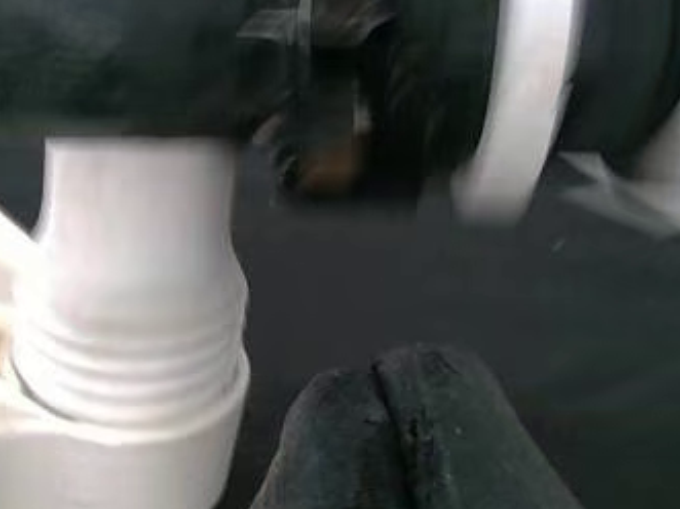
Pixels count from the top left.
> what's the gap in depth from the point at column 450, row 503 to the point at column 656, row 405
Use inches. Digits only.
10.7
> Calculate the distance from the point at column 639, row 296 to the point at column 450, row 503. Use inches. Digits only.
15.2
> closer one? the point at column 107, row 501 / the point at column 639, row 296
point at column 107, row 501
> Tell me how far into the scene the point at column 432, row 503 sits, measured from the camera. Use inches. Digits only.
2.6
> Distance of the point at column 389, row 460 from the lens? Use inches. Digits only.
2.8
